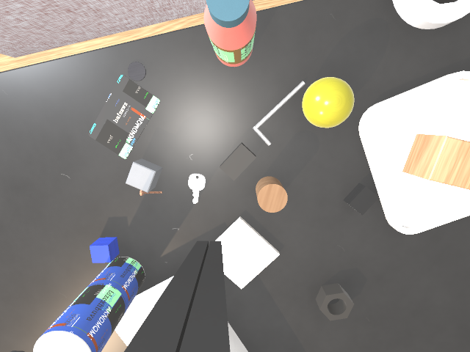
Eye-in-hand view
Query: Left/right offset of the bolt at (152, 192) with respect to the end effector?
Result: 0.094 m left.
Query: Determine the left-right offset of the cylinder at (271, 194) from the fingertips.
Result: 0.051 m right.
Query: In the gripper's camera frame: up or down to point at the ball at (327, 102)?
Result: Up.
